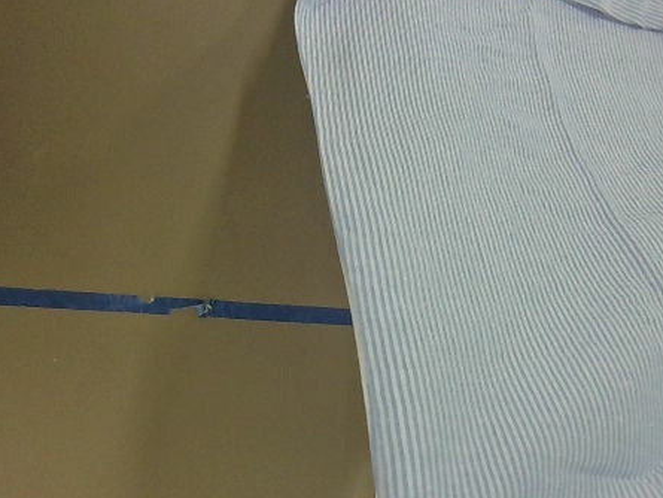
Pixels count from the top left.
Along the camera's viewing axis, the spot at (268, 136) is 38.1 centimeters out.
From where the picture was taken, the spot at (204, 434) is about 39.7 centimeters away.
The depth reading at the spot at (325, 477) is 41.1 centimeters.
